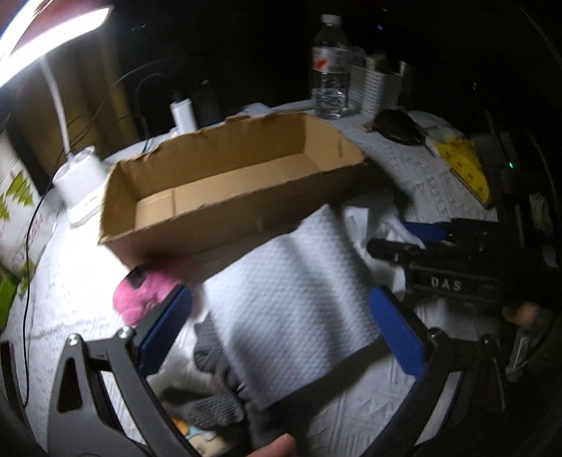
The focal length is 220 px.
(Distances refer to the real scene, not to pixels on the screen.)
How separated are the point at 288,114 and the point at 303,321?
24.3cm

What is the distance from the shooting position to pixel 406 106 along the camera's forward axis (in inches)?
16.79

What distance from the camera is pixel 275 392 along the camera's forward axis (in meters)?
0.108

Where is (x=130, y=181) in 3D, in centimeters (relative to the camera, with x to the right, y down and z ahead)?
(-18.9, -5.7, 22.2)

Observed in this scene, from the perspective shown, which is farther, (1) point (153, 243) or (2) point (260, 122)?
(2) point (260, 122)

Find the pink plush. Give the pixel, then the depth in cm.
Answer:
[141,299], 14.2 cm

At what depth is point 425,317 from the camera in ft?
0.523

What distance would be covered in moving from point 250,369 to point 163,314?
0.223ft

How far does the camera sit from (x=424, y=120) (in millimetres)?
367

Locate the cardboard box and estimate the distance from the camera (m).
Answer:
(218,176), 0.274 m

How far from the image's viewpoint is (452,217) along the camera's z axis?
0.769ft

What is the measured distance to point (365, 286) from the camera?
0.445 ft

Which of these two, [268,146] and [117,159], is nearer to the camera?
[268,146]

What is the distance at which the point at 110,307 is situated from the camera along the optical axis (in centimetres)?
16.0

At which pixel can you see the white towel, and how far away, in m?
(292,281), 0.136 m

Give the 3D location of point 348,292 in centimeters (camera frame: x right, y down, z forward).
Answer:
(4.6, 4.4, 13.3)

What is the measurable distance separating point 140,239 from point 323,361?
0.164 meters

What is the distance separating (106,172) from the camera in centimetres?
28.0

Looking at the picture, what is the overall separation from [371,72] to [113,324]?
58.0cm
